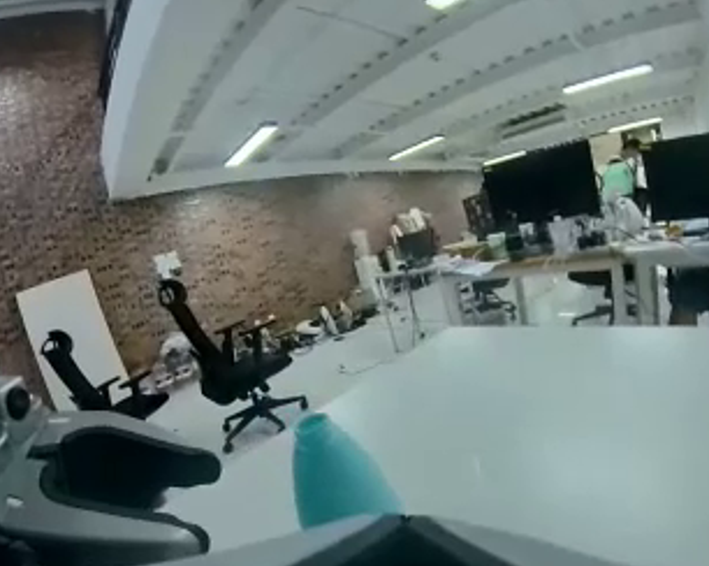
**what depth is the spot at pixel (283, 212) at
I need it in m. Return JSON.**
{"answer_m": 5.29}

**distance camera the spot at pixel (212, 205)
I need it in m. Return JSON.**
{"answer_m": 4.62}

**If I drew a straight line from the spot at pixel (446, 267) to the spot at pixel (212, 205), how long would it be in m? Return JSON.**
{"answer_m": 3.77}

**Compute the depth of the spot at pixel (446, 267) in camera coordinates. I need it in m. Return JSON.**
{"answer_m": 1.86}

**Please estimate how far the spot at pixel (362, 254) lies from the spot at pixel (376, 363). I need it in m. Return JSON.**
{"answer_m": 3.28}

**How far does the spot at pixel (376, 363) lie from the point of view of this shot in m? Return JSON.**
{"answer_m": 2.90}

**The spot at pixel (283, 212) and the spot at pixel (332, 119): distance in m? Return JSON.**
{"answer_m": 1.51}

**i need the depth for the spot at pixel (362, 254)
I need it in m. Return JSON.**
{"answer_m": 5.96}

